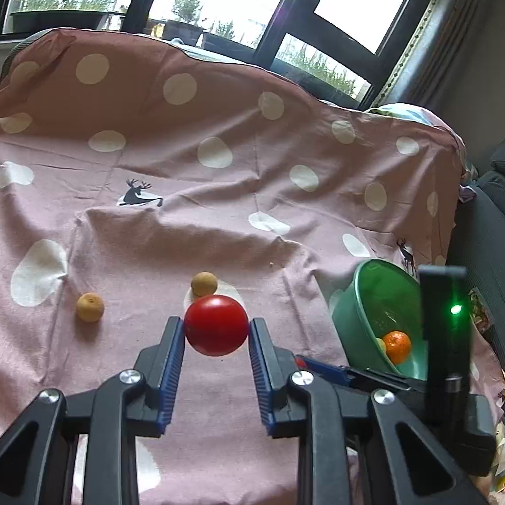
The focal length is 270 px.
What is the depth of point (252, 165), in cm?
48.7
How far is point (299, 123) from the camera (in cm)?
55.5
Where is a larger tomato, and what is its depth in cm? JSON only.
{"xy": [216, 331], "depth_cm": 11.0}
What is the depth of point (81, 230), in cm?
25.2
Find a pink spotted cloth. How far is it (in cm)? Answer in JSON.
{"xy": [173, 215], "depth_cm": 32.0}
